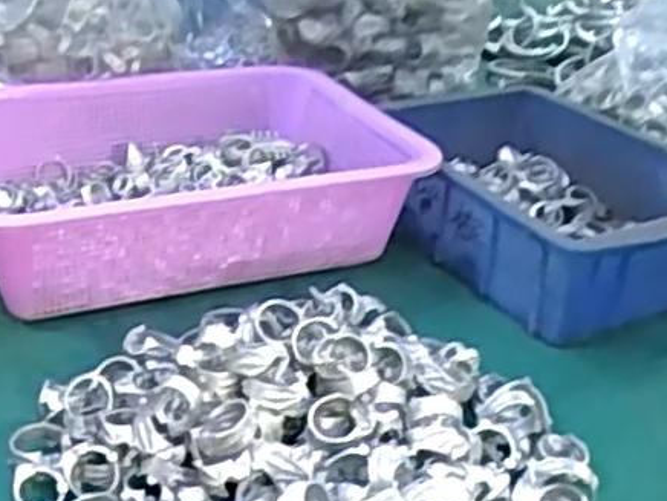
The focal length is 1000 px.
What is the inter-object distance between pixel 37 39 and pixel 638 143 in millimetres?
436

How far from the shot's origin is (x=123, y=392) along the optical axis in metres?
0.473

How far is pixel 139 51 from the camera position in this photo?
2.409 ft

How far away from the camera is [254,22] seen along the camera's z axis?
98.4 cm

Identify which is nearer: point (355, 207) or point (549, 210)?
point (355, 207)

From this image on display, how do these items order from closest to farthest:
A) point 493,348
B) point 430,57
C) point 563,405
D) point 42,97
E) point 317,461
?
point 317,461 < point 563,405 < point 493,348 < point 42,97 < point 430,57

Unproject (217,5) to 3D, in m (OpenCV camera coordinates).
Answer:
(-0.115, -0.244, 0.988)

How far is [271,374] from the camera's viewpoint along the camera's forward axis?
1.494 ft

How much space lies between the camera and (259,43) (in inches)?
37.52

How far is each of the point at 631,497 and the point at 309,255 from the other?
0.243 metres

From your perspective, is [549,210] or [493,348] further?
[549,210]

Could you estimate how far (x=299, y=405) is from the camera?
1.485 ft

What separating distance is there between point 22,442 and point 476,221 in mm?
310

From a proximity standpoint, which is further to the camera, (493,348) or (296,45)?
(296,45)

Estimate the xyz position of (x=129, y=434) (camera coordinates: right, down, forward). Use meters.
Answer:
(-0.091, 0.082, 0.444)

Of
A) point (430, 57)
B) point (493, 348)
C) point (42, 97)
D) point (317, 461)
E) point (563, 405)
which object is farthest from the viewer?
point (430, 57)

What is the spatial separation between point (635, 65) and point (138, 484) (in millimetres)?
527

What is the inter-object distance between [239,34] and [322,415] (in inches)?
23.26

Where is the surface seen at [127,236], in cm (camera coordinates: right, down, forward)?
(-12.6, -0.8, 60.6)

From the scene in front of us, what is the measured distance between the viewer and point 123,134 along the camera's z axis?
736 millimetres

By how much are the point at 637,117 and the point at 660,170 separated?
48mm

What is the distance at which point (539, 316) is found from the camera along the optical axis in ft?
1.945

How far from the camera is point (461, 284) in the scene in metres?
0.653
